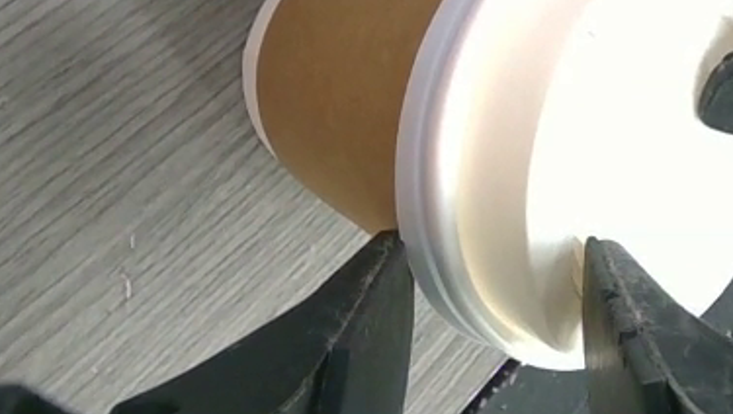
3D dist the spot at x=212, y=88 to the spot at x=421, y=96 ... 87 millimetres
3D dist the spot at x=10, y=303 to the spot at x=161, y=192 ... 38 millimetres
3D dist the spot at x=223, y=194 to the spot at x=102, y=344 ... 43 millimetres
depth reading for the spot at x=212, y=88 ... 203 millimetres
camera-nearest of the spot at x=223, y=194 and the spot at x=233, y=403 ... the spot at x=233, y=403
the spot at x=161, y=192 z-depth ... 204 millimetres
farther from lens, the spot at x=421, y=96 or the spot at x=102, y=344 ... the spot at x=102, y=344
